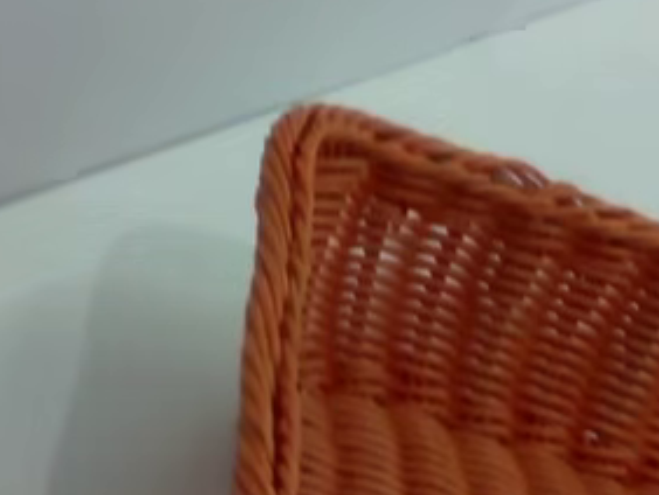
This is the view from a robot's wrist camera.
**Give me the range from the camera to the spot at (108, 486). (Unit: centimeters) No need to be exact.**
It's about 43 cm away.

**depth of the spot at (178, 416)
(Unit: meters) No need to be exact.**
It's 0.47 m away.

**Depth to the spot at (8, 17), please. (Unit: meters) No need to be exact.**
0.43 m or so.

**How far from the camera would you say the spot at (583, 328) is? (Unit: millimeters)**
It's 491 mm away.

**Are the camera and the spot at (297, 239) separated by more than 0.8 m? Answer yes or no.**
No.

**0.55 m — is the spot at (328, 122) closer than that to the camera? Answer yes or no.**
Yes.

